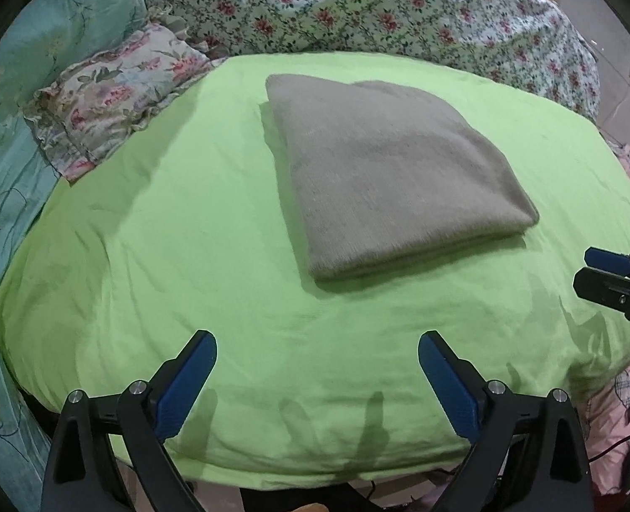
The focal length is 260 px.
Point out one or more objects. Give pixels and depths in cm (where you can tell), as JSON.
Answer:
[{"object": "floral pillow", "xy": [112, 95]}, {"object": "floral bedspread", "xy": [364, 16]}, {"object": "grey-beige knit garment", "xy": [389, 174], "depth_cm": 19.9}, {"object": "green sheet", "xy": [196, 246], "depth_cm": 21.1}]

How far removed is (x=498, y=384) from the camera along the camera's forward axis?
6.3 cm

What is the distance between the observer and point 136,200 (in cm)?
25.2

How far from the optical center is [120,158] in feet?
1.042

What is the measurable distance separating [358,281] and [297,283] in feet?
0.147

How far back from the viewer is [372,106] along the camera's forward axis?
237 mm

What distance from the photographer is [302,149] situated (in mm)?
206

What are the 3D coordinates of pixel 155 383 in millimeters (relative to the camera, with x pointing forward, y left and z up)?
(70, 55, -44)

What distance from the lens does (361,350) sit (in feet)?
0.524

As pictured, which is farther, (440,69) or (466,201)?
(440,69)

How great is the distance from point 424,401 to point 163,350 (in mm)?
185

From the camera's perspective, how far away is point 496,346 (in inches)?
5.99

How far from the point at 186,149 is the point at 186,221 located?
146mm

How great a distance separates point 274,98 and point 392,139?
0.562ft

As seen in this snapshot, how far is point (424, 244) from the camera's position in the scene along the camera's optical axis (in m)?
0.175

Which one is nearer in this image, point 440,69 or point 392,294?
point 392,294

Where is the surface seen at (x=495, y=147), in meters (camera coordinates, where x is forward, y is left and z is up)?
(0.219, -0.201, 0.122)
